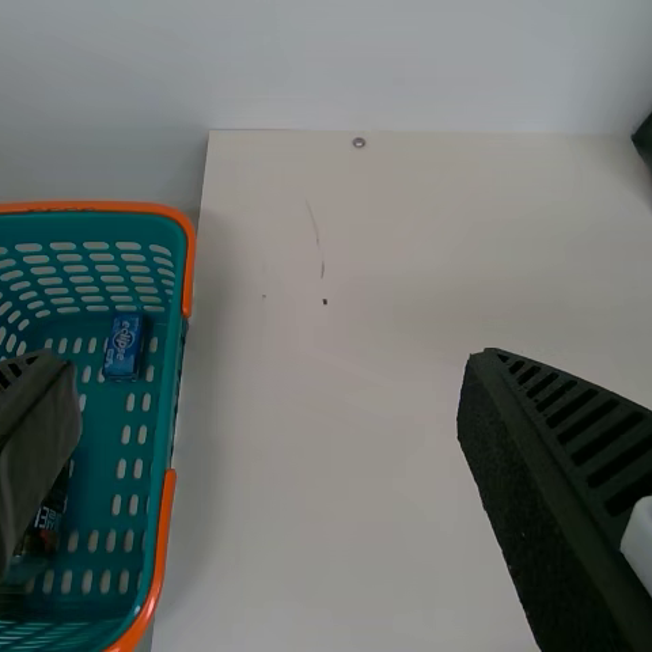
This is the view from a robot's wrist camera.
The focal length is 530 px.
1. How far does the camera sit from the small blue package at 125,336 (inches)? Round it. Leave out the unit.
24
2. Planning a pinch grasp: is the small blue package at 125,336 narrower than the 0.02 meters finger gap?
no
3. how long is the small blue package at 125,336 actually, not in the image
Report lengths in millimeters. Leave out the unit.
79
